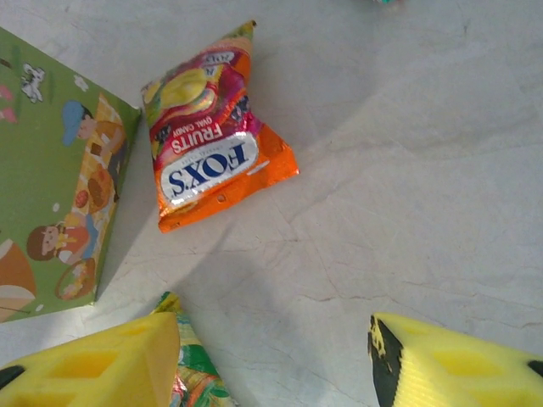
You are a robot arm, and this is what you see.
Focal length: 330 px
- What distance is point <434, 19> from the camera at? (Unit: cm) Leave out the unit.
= 27.1
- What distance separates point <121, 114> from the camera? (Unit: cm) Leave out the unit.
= 31.3
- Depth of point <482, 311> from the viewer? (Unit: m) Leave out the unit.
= 0.237
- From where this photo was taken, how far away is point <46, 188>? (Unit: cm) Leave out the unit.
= 24.4
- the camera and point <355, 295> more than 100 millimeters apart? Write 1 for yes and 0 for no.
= 1
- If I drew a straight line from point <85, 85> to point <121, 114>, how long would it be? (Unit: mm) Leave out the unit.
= 43
